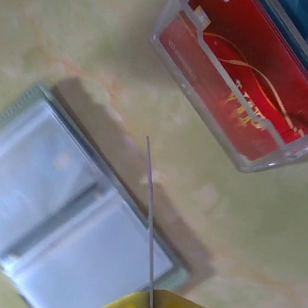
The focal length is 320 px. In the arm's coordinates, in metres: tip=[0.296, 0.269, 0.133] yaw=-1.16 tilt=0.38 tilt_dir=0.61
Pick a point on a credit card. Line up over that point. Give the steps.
Credit card: pixel (149, 222)
Going straight down, the gripper lands at: (164, 225)
Error right in the picture ~ -0.010 m
Error up in the picture ~ 0.003 m
Picture right, in the arm's axes = (cos(yaw), sin(yaw)) = (cos(-1.16), sin(-1.16)) = (0.399, -0.917)
Picture up, in the arm's axes = (-sin(yaw), cos(yaw)) = (0.917, 0.399)
Move = error right * picture right + error up * picture up = -0.010 * (0.399, -0.917) + 0.003 * (0.917, 0.399) = (-0.001, 0.010) m
Target = tip + move = (0.296, 0.269) + (-0.001, 0.010) = (0.295, 0.279) m
Distance to move = sqrt((-0.001)**2 + 0.010**2) = 0.010 m
Lined up to begin with (within 0.02 m)? 0.010 < 0.02, so yes
